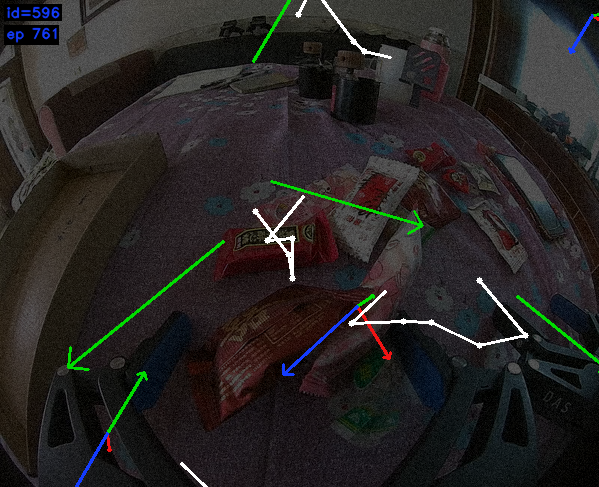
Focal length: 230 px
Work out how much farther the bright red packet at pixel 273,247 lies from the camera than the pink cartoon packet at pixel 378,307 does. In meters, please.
Approximately 0.043 m.
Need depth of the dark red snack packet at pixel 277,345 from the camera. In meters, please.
Approximately 0.074 m.
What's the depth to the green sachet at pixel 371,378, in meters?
Approximately 0.093 m.
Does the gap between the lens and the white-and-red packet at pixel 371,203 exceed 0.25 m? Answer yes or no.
No.
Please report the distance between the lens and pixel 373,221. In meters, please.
Approximately 0.127 m.
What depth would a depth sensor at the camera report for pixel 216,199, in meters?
Approximately 0.166 m.
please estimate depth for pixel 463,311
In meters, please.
Approximately 0.111 m.
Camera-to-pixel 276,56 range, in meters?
Approximately 1.018 m.
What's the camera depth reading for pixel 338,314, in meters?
Approximately 0.077 m.
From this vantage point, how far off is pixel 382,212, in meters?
Approximately 0.126 m.
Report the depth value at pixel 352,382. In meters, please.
Approximately 0.094 m.
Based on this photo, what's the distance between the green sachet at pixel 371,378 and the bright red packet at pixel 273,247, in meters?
Approximately 0.085 m.
